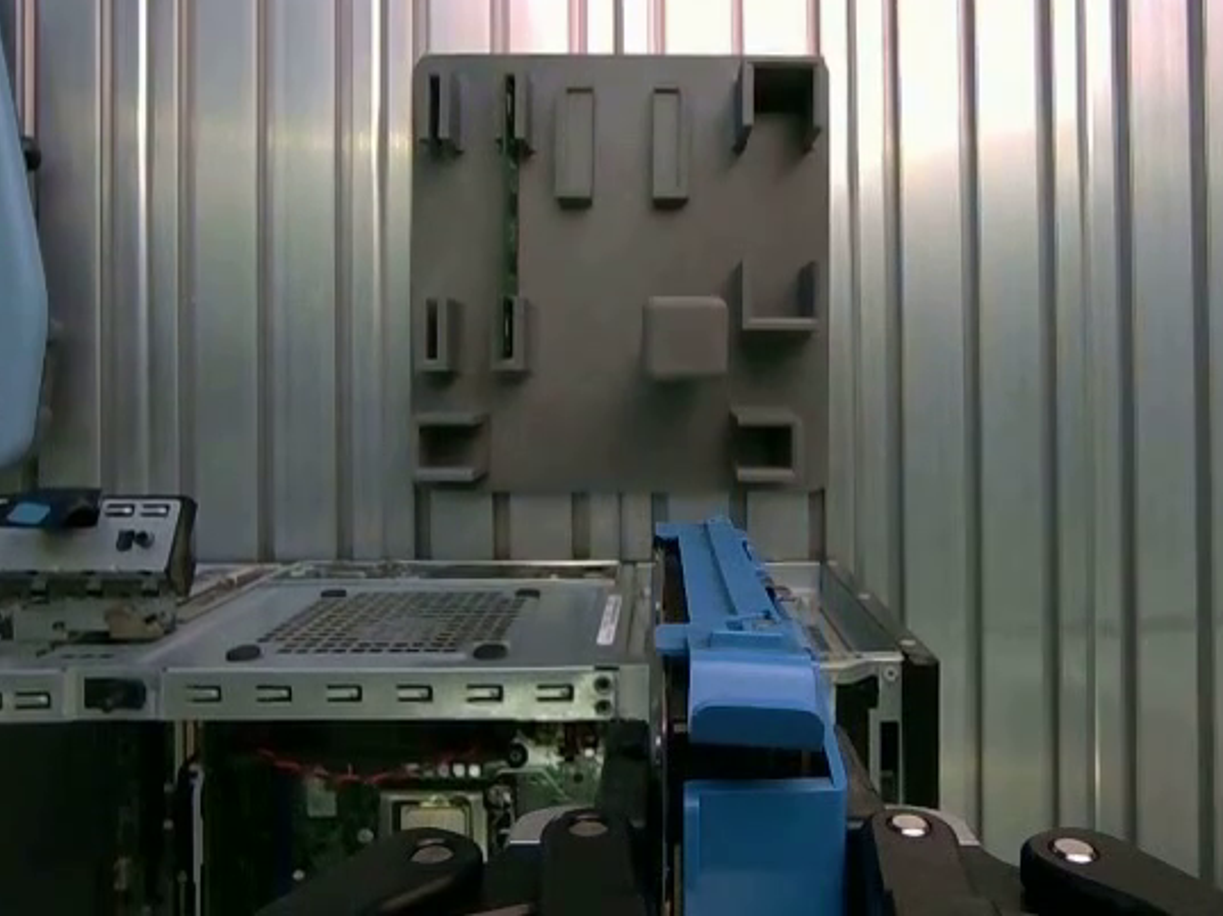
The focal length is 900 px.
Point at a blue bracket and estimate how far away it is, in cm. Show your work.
Pixel: (761, 837)
Edges: (688, 726), (830, 711)
Size in the image = √((830 − 688)² + (726 − 711)²) = 143 px
True size ≈ 1.8 cm
Depth = focal length × true size ÷ size in the image = 900 × 1.8 ÷ 143 = 11.3 cm
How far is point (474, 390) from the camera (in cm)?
44.3
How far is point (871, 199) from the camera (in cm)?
45.8
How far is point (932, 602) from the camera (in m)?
0.456
